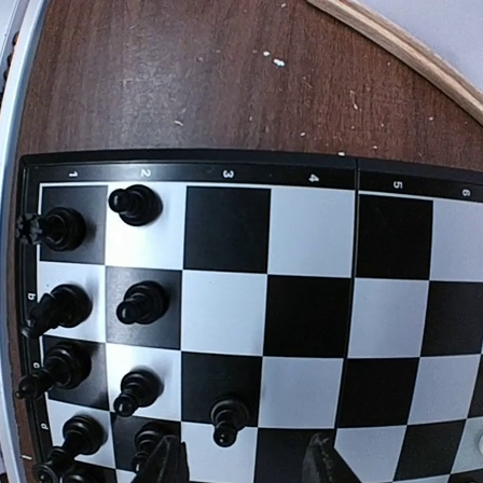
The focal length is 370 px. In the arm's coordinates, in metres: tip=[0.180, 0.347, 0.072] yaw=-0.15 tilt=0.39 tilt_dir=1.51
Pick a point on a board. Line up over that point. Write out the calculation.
Board: pixel (342, 288)
Spot straight below the gripper: (247, 392)
Error right in the picture ≈ 0.035 m
Error up in the picture ≈ 0.041 m
Picture right, in the arm's axes = (cos(yaw), sin(yaw)) = (cos(-0.15), sin(-0.15)) = (0.989, -0.149)
Picture up, in the arm's axes = (-sin(yaw), cos(yaw)) = (0.149, 0.989)
Move = error right × picture right + error up × picture up = 0.035 × (0.989, -0.149) + 0.041 × (0.149, 0.989) = (0.041, 0.035) m
New position = tip + move = (0.180, 0.347) + (0.041, 0.035) = (0.221, 0.382) m
Length of the move = √(0.041² + 0.035²) = 0.054 m
Lined up to begin with (within 0.02 m)? 0.054 ≥ 0.02, so no
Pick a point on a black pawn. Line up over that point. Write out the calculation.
Black pawn: pixel (138, 205)
Spot straight below the gripper: (247, 392)
Error right in the picture ≈ -0.037 m
Error up in the picture ≈ 0.072 m
Picture right, in the arm's axes = (cos(yaw), sin(yaw)) = (cos(-0.15), sin(-0.15)) = (0.989, -0.149)
Picture up, in the arm's axes = (-sin(yaw), cos(yaw)) = (0.149, 0.989)
Move = error right × picture right + error up × picture up = -0.037 × (0.989, -0.149) + 0.072 × (0.149, 0.989) = (-0.026, 0.077) m
New position = tip + move = (0.180, 0.347) + (-0.026, 0.077) = (0.154, 0.424) m
Length of the move = √((-0.026)² + 0.077²) = 0.081 m
Lined up to begin with (within 0.02 m)? 0.081 ≥ 0.02, so no
